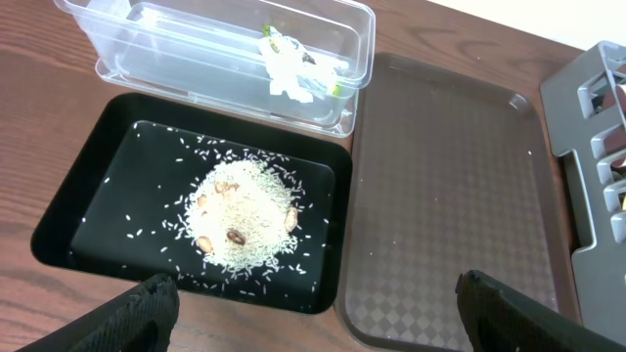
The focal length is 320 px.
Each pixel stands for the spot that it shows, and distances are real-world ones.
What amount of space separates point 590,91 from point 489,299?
55.1 cm

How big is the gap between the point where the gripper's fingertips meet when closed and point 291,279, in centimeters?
24.9

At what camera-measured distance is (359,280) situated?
34.7 cm

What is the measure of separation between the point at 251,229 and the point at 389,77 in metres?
0.310

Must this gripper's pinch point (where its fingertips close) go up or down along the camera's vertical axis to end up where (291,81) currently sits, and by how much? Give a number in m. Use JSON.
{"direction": "up", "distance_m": 0.138}

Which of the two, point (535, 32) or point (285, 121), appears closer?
point (285, 121)

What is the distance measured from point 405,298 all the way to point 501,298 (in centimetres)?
30.1

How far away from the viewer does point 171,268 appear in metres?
0.312

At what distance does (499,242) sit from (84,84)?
55.0 cm

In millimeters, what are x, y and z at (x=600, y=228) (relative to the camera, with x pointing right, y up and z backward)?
(360, -65, -397)

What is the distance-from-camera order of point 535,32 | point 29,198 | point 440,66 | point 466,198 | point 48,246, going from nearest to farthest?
point 48,246 < point 29,198 < point 466,198 < point 440,66 < point 535,32

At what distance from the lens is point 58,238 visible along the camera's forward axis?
28.8 cm

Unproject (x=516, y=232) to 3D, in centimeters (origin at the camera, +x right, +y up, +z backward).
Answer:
(26.7, -7.4, -41.7)

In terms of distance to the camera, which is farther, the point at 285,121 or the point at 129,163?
the point at 285,121

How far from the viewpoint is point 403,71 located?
494 mm

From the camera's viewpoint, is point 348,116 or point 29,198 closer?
point 29,198

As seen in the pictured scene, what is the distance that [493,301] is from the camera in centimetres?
7.5

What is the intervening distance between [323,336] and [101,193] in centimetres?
27.1

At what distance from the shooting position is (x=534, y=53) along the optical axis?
590 mm

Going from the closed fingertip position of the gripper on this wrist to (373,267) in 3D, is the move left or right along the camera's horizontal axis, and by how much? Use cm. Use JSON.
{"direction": "right", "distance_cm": 6.6}

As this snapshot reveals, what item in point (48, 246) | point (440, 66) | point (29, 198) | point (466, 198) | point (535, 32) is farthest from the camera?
point (535, 32)

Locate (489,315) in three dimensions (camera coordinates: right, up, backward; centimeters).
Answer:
(4.2, -3.3, -7.5)

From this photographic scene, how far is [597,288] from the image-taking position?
380 mm

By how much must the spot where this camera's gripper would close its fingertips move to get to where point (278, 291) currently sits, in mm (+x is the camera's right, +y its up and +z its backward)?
(-37, -84, -229)

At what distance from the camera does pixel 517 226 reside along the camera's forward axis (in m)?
0.421

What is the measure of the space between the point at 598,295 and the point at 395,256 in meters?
0.252

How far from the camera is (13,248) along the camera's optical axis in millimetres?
293
